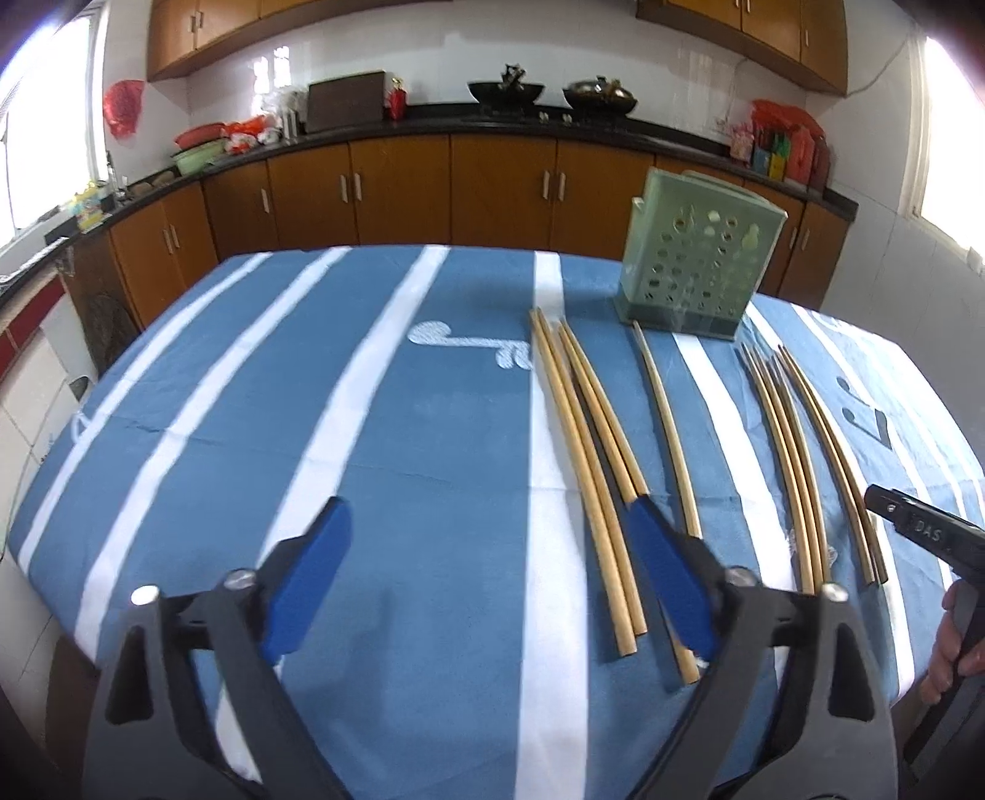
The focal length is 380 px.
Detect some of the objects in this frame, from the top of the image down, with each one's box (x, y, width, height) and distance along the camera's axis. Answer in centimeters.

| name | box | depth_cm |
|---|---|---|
| dark cutting board | [306, 71, 79, 63] | 128.2 |
| red bottle | [388, 77, 20, 44] | 128.8 |
| red plastic bag | [225, 115, 45, 22] | 126.8 |
| green plastic basket | [615, 169, 172, 171] | 25.6 |
| wooden chopstick | [633, 321, 69, 217] | 17.3 |
| wooden chopstick | [560, 322, 140, 362] | 19.9 |
| wooden chopstick | [740, 345, 76, 249] | 16.2 |

